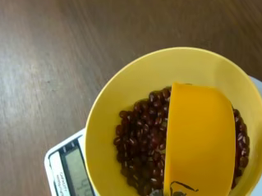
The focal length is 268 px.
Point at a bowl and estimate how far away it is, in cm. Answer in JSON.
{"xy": [103, 120], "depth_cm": 19.4}
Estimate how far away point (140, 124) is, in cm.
21.2
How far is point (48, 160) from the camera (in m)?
0.262
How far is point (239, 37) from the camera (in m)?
0.272
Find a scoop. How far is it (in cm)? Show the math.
Location: (199, 138)
Endpoints: (165, 144), (235, 150)
Apparent size = √((235 − 165)² + (150 − 144)²) = 70 px
True size ≈ 3.0 cm
Depth = focal length × true size / apparent size = 268 × 3.0 / 70 = 11.5 cm
